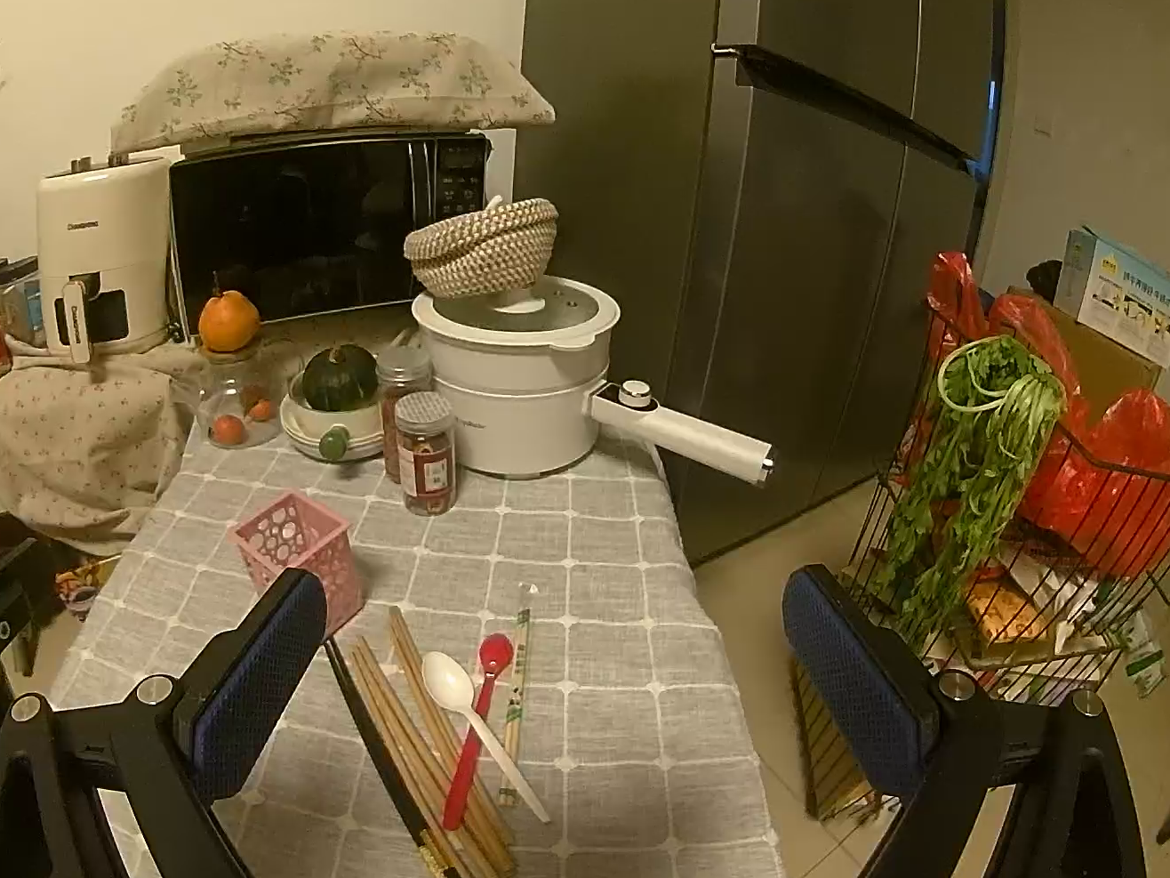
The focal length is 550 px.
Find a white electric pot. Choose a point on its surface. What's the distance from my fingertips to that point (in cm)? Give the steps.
Where the fingertips would meet: pixel (562, 566), depth ≈ 12.9 cm
White electric pot: pixel (521, 361), depth ≈ 53.2 cm
Ahead = object depth − fingertip depth = 53.2 − 12.9 = 40.3 cm
Right of the fingertips ≈ -3.6 cm
Down from the fingertips ≈ -8.8 cm
Total distance = √(ahead² + right² + down²) = √(40.3² + (-3.6)² + (-8.8)²) = 41.4 cm
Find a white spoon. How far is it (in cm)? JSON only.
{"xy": [447, 682], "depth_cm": 36.8}
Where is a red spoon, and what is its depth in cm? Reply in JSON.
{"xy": [497, 650], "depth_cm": 41.1}
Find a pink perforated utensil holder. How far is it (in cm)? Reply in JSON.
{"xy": [294, 534], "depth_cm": 42.9}
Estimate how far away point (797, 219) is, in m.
0.629
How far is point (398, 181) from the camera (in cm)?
66.6
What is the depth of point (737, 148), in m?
0.546
